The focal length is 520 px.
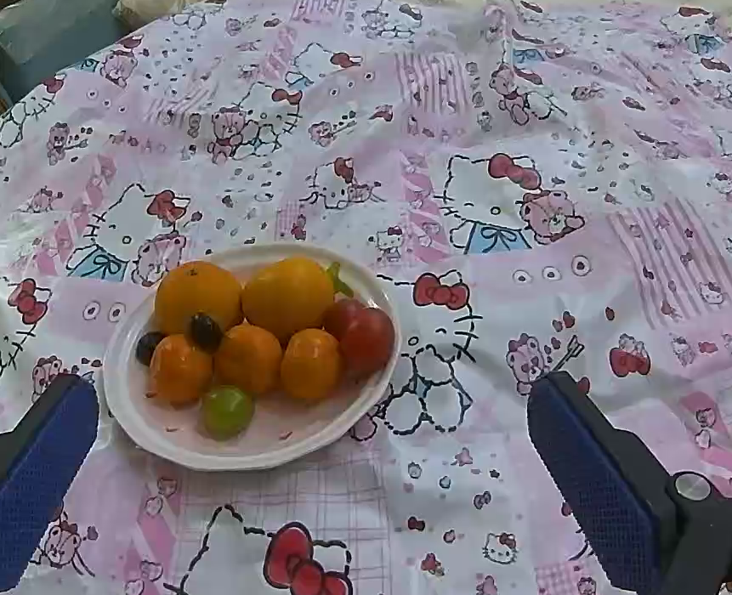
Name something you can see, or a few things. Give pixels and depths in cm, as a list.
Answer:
- pink cartoon-print cloth (632,189): 37.5 cm
- green grape (228,413): 29.8 cm
- white plate (162,441): 28.3 cm

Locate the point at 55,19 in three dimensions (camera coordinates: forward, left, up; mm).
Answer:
(548, 420, 370)

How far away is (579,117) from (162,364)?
45.8cm

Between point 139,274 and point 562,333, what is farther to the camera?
point 139,274

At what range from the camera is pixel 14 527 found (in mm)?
69

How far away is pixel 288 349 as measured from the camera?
0.31m

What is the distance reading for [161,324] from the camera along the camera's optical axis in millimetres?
339

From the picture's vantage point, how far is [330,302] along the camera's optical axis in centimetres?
34.6

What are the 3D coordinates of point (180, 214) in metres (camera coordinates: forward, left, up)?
(0.443, 0.165, 0.072)

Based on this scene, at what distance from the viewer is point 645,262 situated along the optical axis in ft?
1.11

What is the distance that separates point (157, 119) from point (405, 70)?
0.28 meters

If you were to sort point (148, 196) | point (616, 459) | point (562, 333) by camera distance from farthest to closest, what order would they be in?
point (148, 196) > point (562, 333) > point (616, 459)

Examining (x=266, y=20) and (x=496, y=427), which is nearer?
(x=496, y=427)

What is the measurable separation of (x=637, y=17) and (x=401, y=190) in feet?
2.02

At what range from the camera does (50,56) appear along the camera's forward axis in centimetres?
53.8

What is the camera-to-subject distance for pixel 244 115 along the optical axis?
1.757ft

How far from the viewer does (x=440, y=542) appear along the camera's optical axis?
0.24 m

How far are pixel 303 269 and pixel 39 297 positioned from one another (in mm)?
225
